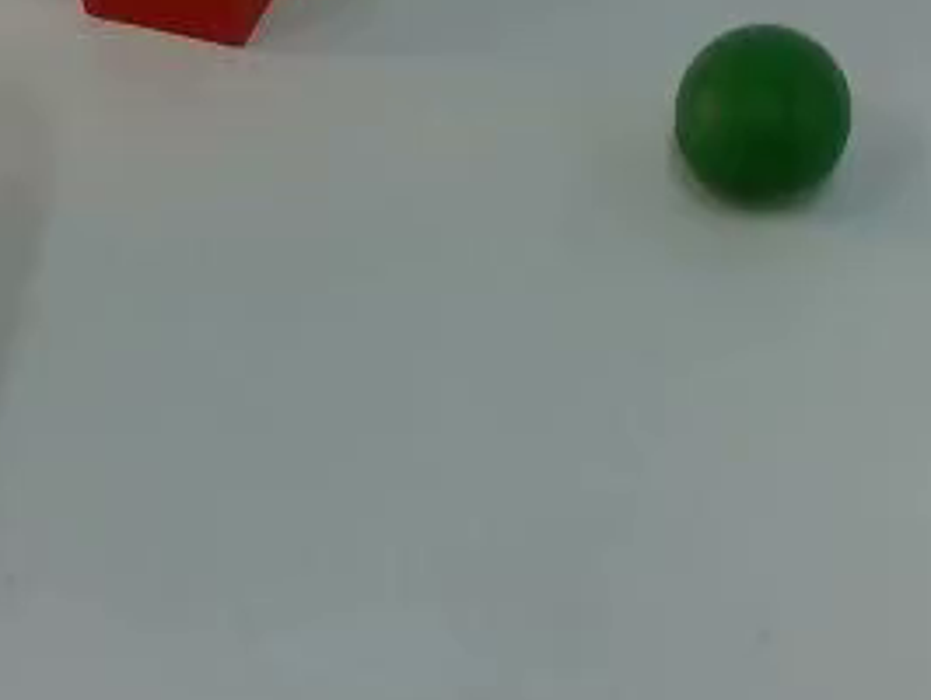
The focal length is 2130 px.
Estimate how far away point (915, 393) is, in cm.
49.5
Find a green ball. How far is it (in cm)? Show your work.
Position in the image: (757, 117)
Opposite edges: (763, 26), (763, 208)
Size in pixels = 208 - 26 = 182 px
Real size ≈ 4.5 cm
Distance = focal length × real size / size in pixels = 2130 × 4.5 / 182 = 52.7 cm
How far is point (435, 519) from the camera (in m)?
0.47
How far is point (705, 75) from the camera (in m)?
0.52
